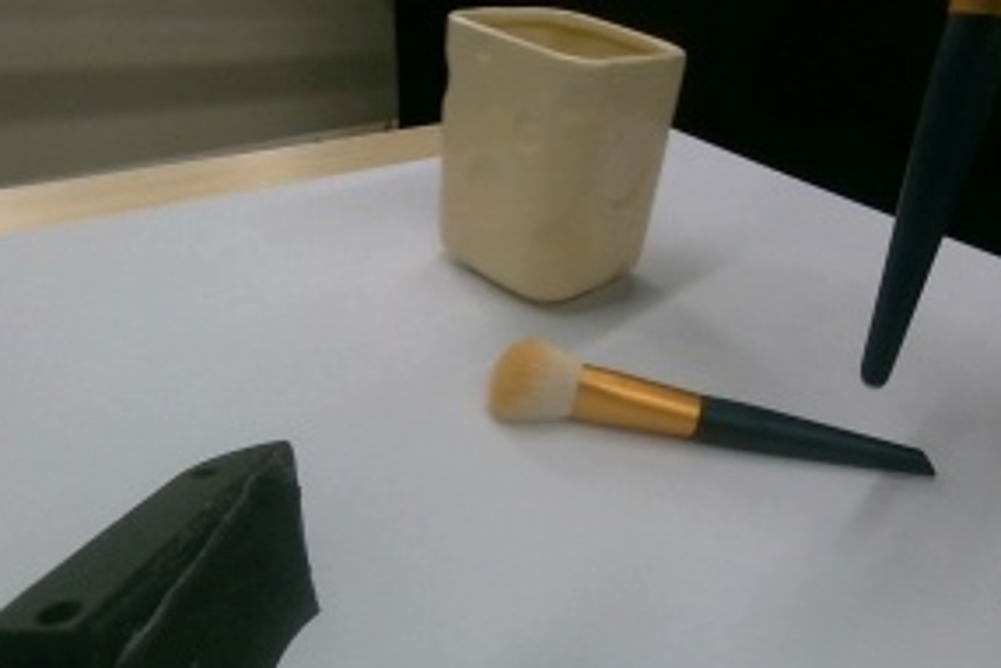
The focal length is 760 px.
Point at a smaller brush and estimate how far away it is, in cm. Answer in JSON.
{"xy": [547, 386], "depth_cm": 27.2}
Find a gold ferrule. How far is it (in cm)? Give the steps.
Location: (624, 400)
Endpoints: (579, 391), (698, 421)
Apparent size = √((698 − 579)² + (421 − 391)²) = 123 px
Real size ≈ 4.5 cm
Distance from the camera = focal length × real size ÷ apparent size = 760 × 4.5 ÷ 123 = 27.8 cm
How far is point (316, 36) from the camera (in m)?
1.477
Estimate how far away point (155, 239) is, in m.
0.343
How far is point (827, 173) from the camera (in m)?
0.793
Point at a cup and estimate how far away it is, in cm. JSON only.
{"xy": [561, 82], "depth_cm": 28.7}
